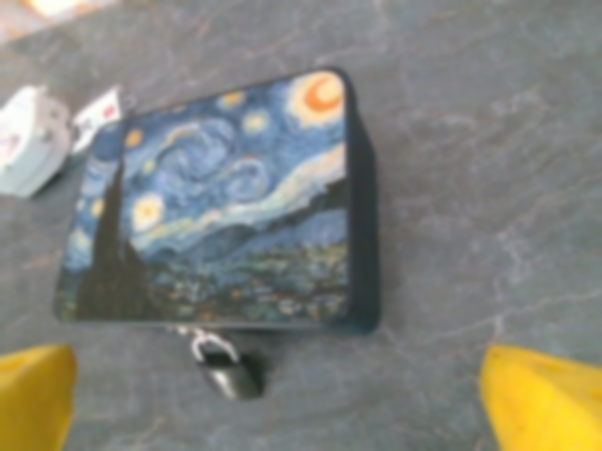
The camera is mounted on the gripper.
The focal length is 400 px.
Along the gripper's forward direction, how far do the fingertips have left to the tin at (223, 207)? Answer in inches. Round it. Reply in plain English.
Ignoring sideways offset, the tin at (223, 207) is ahead of the fingertips along the tool axis by 4 inches.
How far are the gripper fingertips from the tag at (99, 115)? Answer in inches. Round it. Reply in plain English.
Straight-line range from the fingertips to the tag at (99, 115): 14 inches.
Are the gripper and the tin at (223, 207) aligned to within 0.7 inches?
no
